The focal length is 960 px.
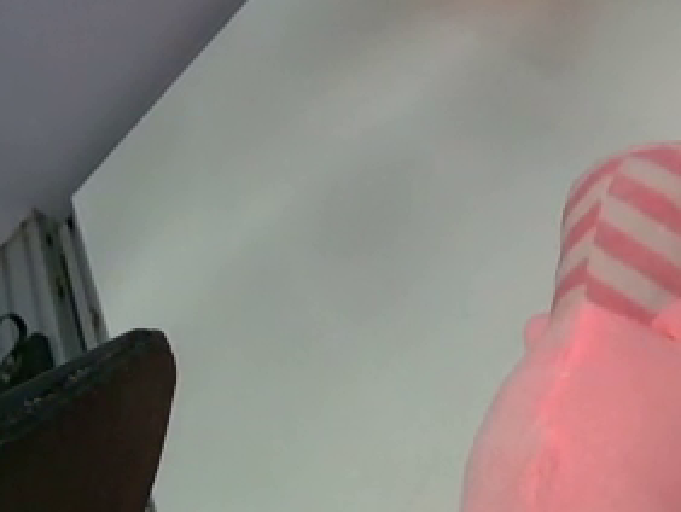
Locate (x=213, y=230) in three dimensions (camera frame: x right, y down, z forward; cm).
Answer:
(-8.8, -1.9, 69.9)

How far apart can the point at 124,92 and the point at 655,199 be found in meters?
0.66

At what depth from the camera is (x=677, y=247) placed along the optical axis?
0.33 m

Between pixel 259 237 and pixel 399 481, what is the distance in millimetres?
243

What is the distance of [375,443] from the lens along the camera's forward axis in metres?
0.48

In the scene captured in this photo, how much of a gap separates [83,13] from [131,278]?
26.7 cm

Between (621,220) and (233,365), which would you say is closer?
(621,220)

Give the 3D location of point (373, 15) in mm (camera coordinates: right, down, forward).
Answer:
(24, -176, 698)

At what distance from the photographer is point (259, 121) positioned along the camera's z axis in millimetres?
733

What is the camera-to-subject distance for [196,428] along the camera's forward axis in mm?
590

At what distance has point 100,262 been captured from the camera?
79.6 centimetres

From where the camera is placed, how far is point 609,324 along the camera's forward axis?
1.058ft

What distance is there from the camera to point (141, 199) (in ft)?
2.65

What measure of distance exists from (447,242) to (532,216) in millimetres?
54

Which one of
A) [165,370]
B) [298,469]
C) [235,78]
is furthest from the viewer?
[235,78]

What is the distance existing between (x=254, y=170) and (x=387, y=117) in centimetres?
12.7

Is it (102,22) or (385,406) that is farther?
(102,22)

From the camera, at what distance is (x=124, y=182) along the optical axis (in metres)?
0.85

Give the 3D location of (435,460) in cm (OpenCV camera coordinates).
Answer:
(4.5, 9.4, 44.3)

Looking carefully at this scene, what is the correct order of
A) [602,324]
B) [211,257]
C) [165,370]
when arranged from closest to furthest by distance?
[165,370]
[602,324]
[211,257]

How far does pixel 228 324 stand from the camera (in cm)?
62.2

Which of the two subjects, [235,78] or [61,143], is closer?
[235,78]

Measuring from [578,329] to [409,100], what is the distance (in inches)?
12.20
